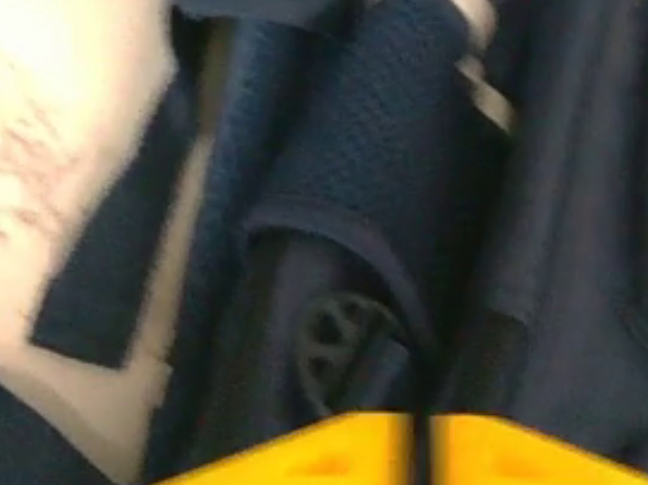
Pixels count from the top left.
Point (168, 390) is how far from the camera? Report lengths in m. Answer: 0.221m
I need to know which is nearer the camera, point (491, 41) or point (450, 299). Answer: point (450, 299)
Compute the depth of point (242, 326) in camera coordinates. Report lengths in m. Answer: 0.192m
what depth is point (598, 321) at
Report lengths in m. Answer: 0.196m
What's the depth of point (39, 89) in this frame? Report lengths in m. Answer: 0.216m
